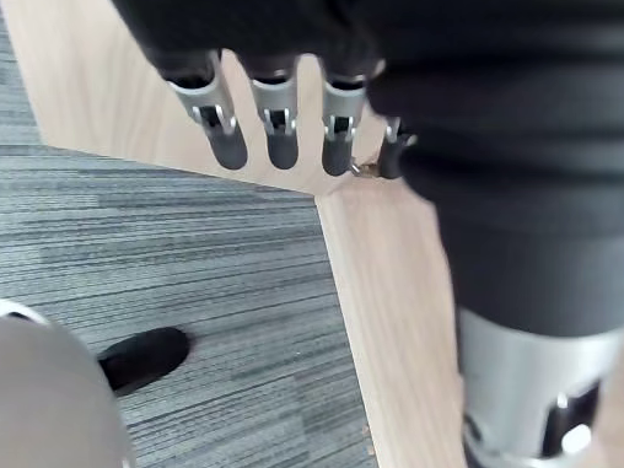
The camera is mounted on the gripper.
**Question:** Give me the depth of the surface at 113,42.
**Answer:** Close to 32.7 cm.

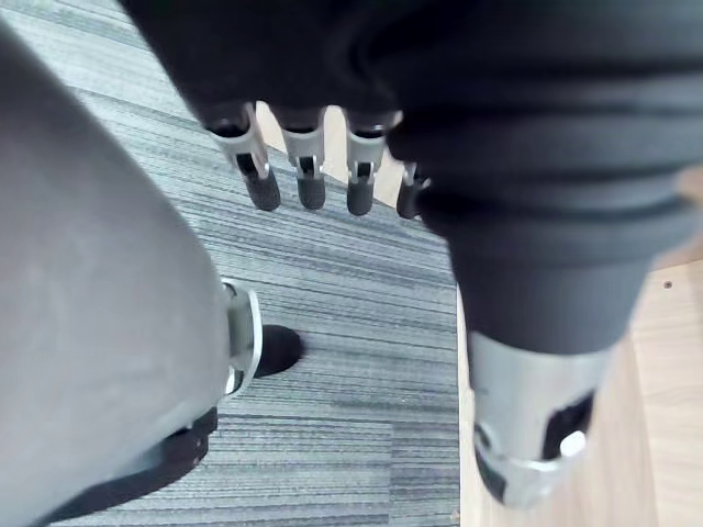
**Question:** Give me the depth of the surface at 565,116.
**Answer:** Close to 3.9 cm.

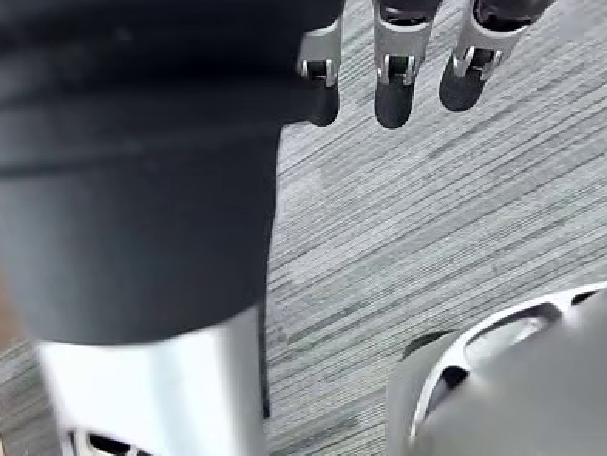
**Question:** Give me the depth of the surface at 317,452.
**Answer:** Close to 61.7 cm.

